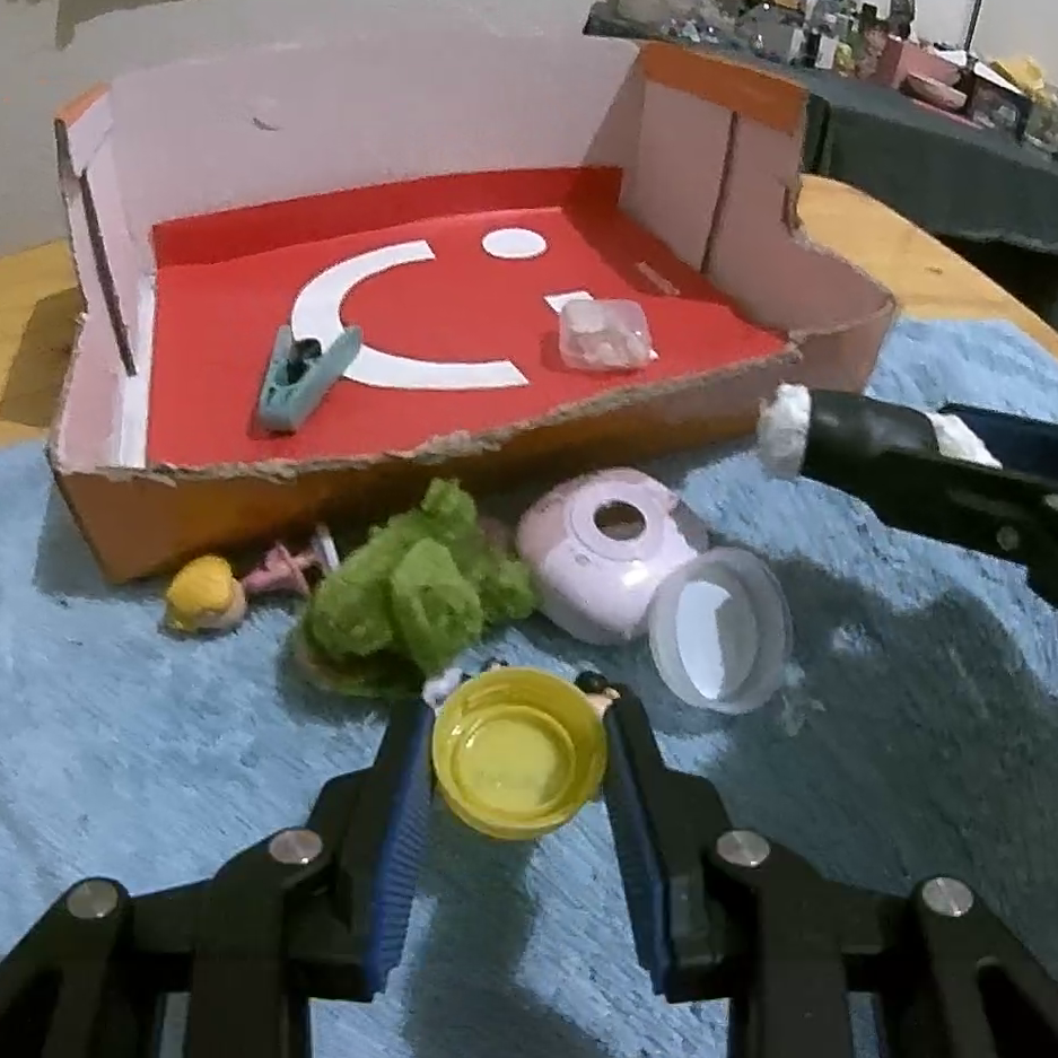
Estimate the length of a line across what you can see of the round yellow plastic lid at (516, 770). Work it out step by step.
Physical size ≈ 3.0 cm
Endpoints: (508, 840), (530, 667)
Apparent size = √((530 - 508)² + (840 - 667)²) = 174 px
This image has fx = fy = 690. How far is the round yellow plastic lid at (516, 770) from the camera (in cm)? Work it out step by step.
Depth = focal length × physical size / apparent size = 690 × 3.0 / 174 = 11.9 cm
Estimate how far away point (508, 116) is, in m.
0.314
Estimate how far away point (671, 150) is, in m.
0.319
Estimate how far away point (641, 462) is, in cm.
21.9
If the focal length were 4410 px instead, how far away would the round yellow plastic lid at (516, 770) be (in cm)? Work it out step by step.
Depth = focal length × physical size / apparent size = 4410 × 3.0 / 174 = 76.0 cm
